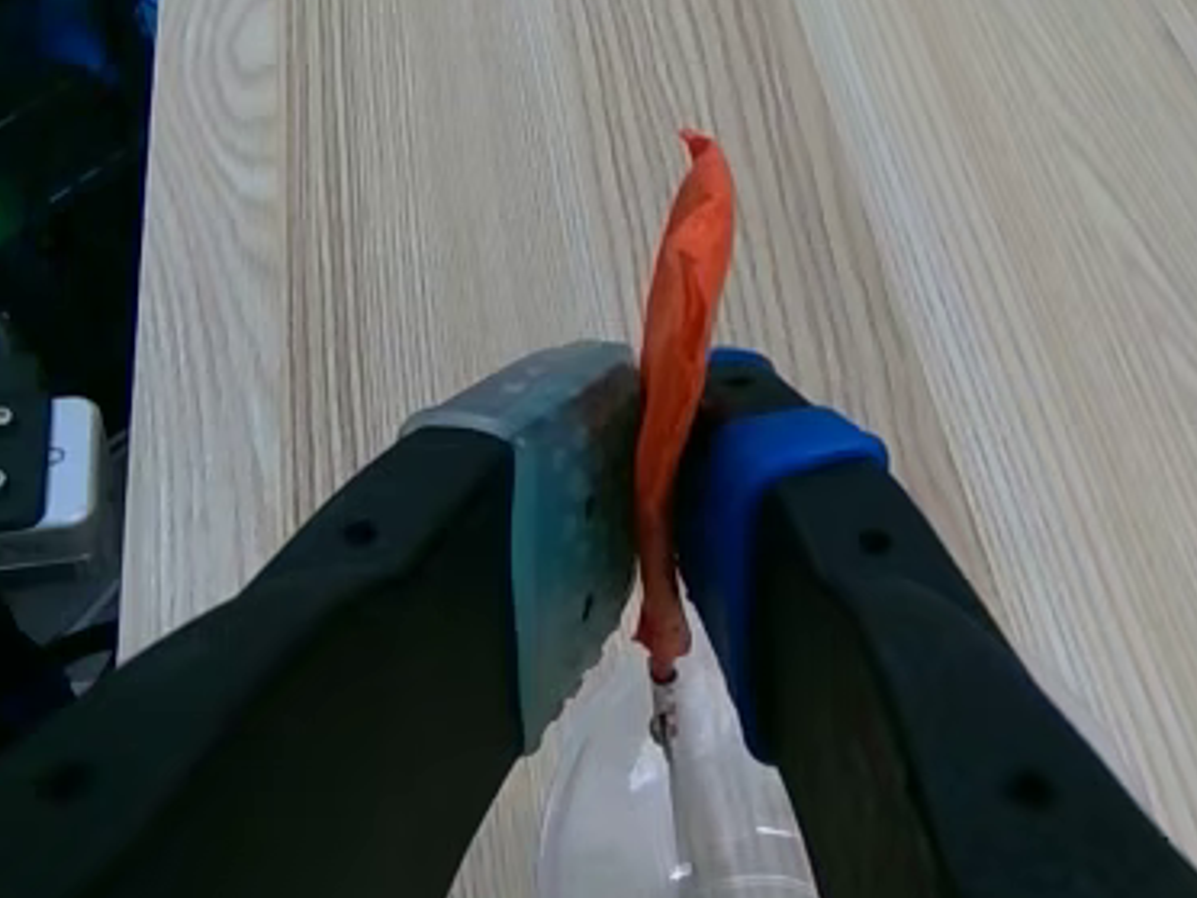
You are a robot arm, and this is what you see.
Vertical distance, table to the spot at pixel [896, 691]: 0.204m
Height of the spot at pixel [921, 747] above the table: 0.207m
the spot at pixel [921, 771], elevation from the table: 0.208m
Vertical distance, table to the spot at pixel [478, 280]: 0.000m
